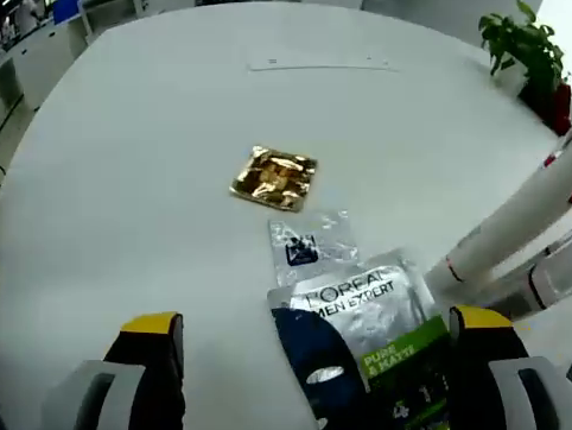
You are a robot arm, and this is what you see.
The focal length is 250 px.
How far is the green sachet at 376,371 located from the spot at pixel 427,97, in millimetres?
415 mm
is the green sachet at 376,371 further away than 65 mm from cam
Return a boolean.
true
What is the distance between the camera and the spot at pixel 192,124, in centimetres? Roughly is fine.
26 cm
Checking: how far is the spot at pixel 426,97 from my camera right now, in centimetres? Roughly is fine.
35 cm
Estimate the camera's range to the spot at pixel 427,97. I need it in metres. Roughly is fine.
0.35 m
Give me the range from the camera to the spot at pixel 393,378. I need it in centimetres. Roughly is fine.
13 cm
